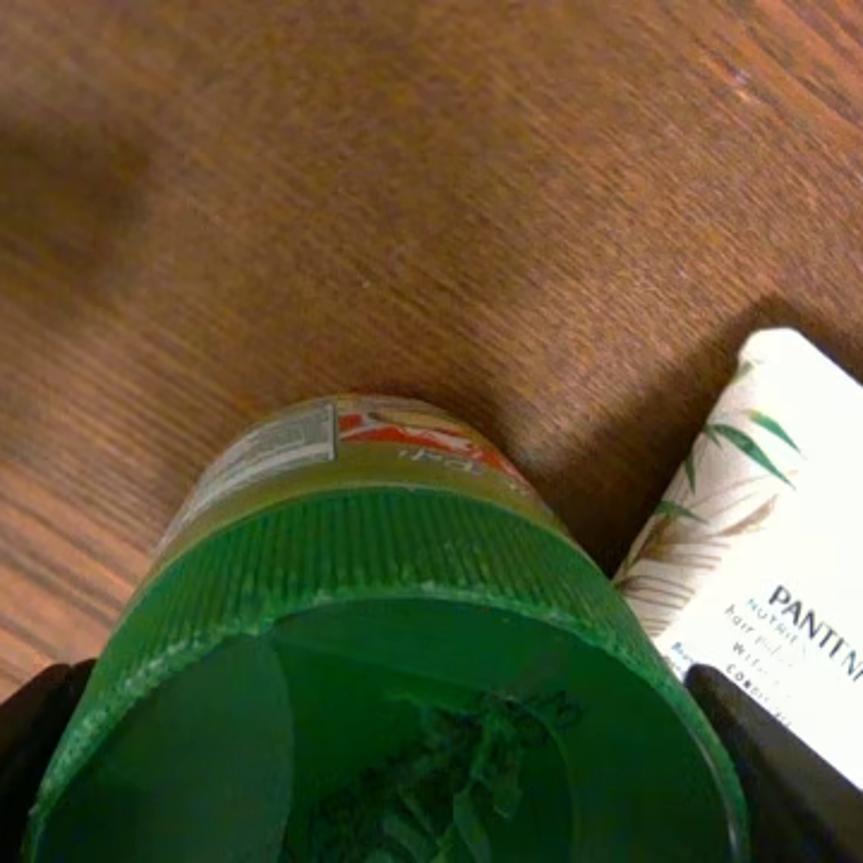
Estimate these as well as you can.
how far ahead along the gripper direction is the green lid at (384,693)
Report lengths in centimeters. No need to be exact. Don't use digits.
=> one centimetre
